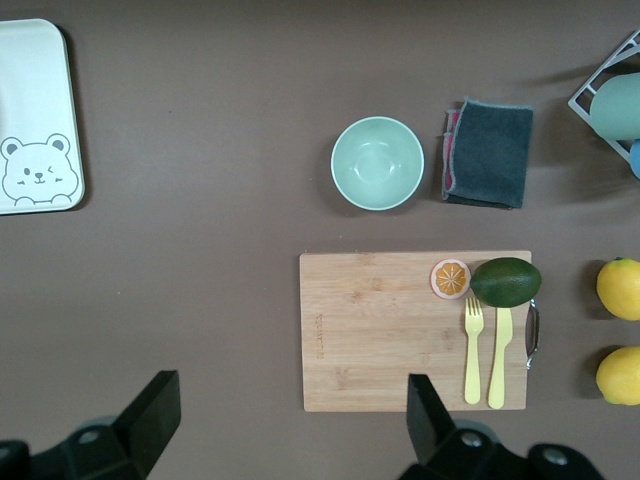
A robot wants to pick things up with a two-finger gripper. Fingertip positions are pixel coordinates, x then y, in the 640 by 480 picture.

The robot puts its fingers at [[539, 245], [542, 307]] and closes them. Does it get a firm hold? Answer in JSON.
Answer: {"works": false, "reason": "slips"}

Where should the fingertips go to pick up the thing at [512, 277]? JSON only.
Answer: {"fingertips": [[501, 249], [504, 310]]}

